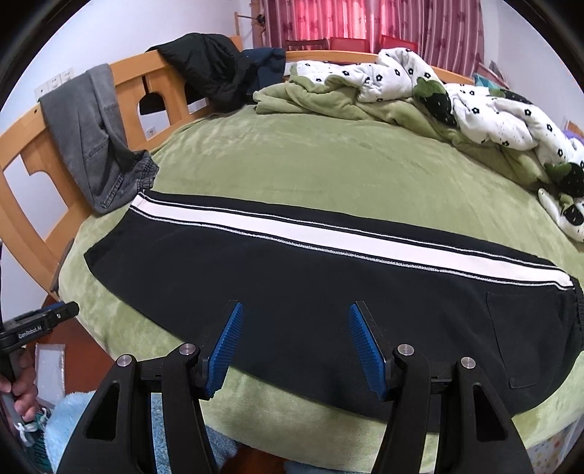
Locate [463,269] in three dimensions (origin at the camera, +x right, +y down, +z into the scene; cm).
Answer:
(23.8, 2.9, 25.5)

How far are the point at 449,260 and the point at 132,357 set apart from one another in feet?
1.148

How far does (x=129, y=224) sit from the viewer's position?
14.69 inches

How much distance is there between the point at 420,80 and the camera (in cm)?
50.8

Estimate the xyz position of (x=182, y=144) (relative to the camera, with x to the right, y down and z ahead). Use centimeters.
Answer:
(-38.6, -35.5, 64.0)

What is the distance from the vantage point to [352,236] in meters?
0.313

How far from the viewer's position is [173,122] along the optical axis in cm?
69.3

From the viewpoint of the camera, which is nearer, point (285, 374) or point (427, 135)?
point (285, 374)

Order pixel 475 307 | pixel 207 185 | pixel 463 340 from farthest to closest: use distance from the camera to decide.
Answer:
pixel 207 185
pixel 475 307
pixel 463 340

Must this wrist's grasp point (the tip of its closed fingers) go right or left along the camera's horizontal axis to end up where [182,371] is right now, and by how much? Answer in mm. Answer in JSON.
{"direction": "left", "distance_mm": 38}

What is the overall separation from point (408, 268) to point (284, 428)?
0.242m

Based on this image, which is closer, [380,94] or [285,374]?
[285,374]

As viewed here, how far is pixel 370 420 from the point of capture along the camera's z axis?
0.547 ft

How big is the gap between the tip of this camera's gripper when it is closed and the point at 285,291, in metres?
0.132

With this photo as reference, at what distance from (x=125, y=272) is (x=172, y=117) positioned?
70.3 cm

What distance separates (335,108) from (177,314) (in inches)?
30.30

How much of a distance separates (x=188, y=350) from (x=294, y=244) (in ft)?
0.814

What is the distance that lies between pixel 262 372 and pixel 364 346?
0.159 m

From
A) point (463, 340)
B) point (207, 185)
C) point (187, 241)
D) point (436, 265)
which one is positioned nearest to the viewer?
point (463, 340)

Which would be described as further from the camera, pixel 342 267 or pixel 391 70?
pixel 391 70

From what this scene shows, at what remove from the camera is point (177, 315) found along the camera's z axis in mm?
248

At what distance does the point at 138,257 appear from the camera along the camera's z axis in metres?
0.315

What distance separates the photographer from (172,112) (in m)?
0.663

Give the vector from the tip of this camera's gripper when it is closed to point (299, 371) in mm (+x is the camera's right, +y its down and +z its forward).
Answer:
(2, 88, 75)

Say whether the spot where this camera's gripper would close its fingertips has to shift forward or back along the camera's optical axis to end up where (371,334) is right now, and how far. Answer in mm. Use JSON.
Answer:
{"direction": "back", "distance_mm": 41}

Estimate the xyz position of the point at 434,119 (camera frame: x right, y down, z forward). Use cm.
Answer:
(46.5, -43.3, 55.9)

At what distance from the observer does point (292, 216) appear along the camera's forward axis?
34.8cm
